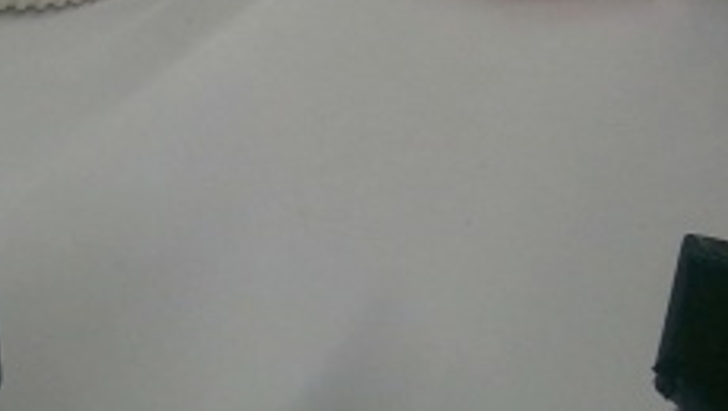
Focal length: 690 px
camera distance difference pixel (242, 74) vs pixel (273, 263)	5 centimetres
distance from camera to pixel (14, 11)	25 centimetres
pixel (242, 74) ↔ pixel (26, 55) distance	8 centimetres
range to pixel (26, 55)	23 centimetres
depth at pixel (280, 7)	29 centimetres
